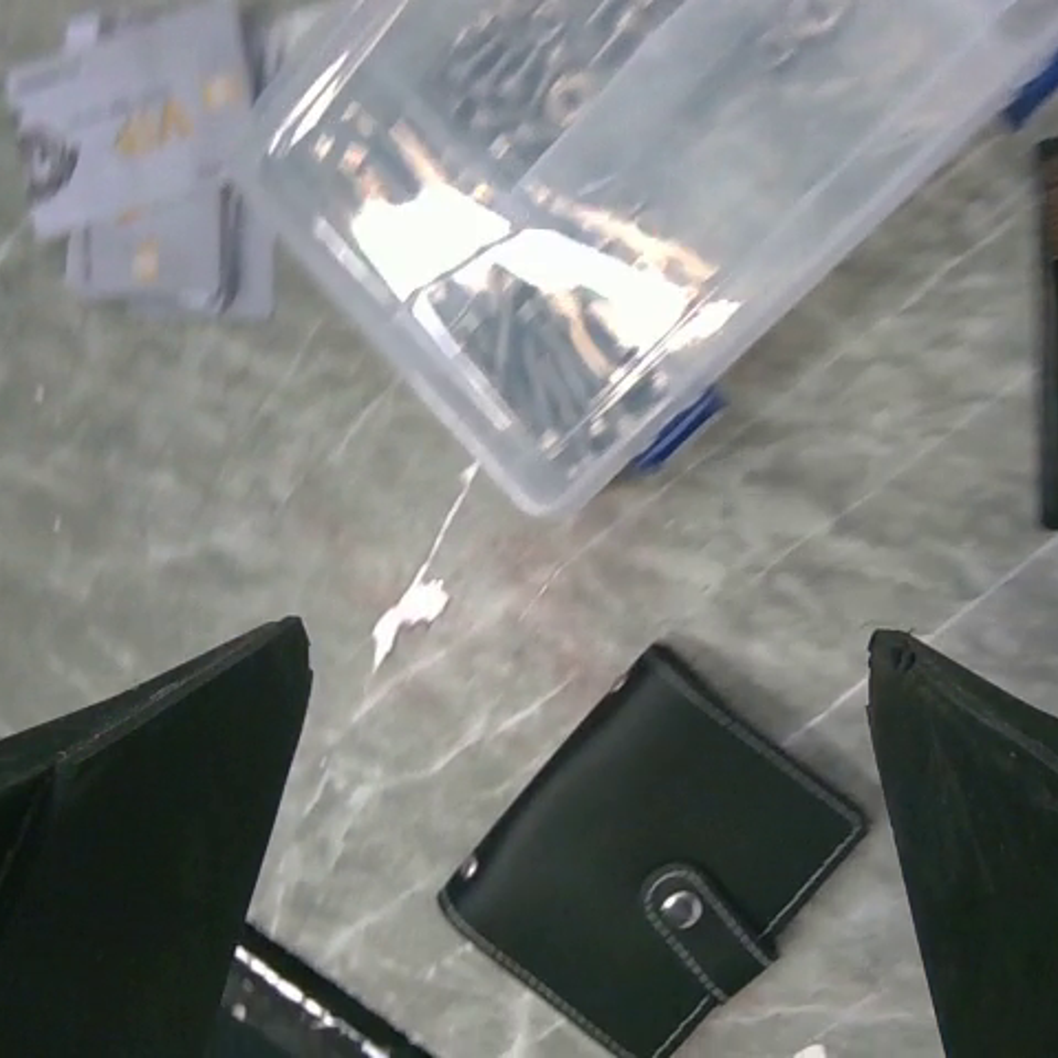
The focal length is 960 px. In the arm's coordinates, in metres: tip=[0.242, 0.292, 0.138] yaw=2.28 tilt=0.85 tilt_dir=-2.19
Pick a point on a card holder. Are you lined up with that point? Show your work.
Card holder: pixel (635, 882)
Going straight down, the gripper lands at: (714, 567)
Offset right in the picture ≈ -0.019 m
Offset up in the picture ≈ -0.089 m
Picture right, in the arm's axes = (cos(yaw), sin(yaw)) = (cos(2.28), sin(2.28)) = (-0.651, 0.759)
Picture up, in the arm's axes = (-sin(yaw), cos(yaw)) = (-0.759, -0.651)
Move = offset right × picture right + offset up × picture up = -0.019 × (-0.651, 0.759) + (-0.089) × (-0.759, -0.651) = (0.080, 0.044) m
Goal = tip + move = (0.242, 0.292) + (0.080, 0.044) = (0.322, 0.336) m
Length of the move = √(0.080² + 0.044²) = 0.091 m
Lined up (within 0.02 m)? 0.091 ≥ 0.02, so no
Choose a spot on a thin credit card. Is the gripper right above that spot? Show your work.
Thin credit card: pixel (135, 104)
Going straight down, the gripper lands at: (714, 567)
Offset right in the picture ≈ -0.177 m
Offset up in the picture ≈ 0.140 m
Picture right, in the arm's axes = (cos(yaw), sin(yaw)) = (cos(2.28), sin(2.28)) = (-0.651, 0.759)
Picture up, in the arm's axes = (-sin(yaw), cos(yaw)) = (-0.759, -0.651)
Move = offset right × picture right + offset up × picture up = -0.177 × (-0.651, 0.759) + 0.140 × (-0.759, -0.651) = (0.009, -0.225) m
Goal = tip + move = (0.242, 0.292) + (0.009, -0.225) = (0.251, 0.067) m
Length of the move = √(0.009² + (-0.225)²) = 0.225 m
Lined up (within 0.02 m)? 0.225 ≥ 0.02, so no
